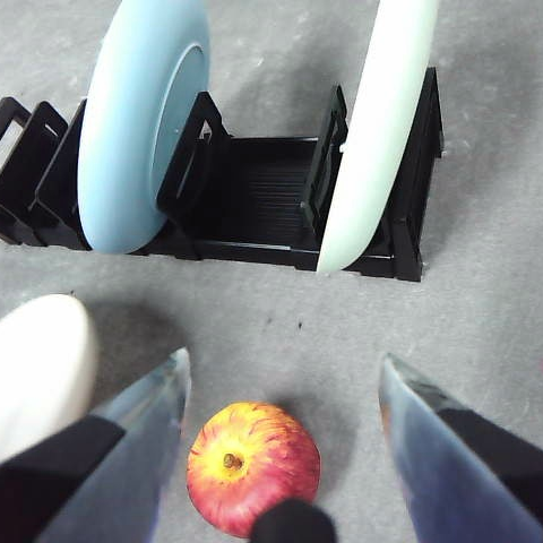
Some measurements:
the apple sideways distance from gripper - Left 1.5 cm.
the blue plate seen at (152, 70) sideways distance from gripper - Left 7.4 cm.
wrist frame vert delta from the gripper axis to the blue plate - Up 7.3 cm.
the apple observed depth - 26.5 cm.
the blue plate depth value - 28.8 cm.
Image-frame vertical shift to point the gripper at the apple - Down.
